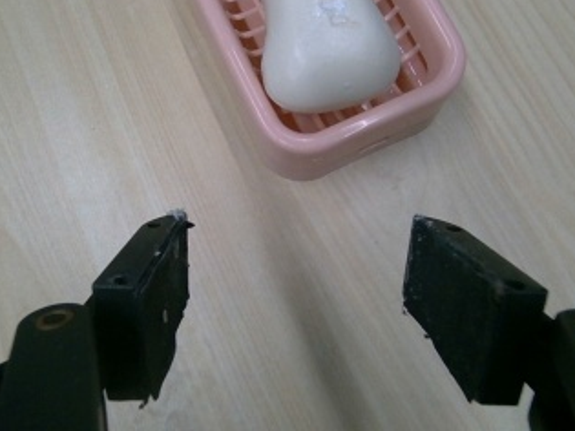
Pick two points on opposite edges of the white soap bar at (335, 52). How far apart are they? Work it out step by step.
Physical span ≈ 4.8 cm
Edges: (263, 52), (398, 52)
Apparent span = 398 − 263 = 135 px
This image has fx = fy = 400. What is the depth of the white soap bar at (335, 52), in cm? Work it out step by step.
Distance = focal length × physical span ÷ apparent span = 400 × 4.8 ÷ 135 = 14.2 cm
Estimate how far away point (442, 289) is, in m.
0.084
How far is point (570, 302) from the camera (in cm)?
16.3
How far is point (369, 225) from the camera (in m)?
0.172
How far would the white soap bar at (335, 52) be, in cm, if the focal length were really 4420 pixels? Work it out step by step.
Distance = focal length × physical span ÷ apparent span = 4420 × 4.8 ÷ 135 = 157.2 cm
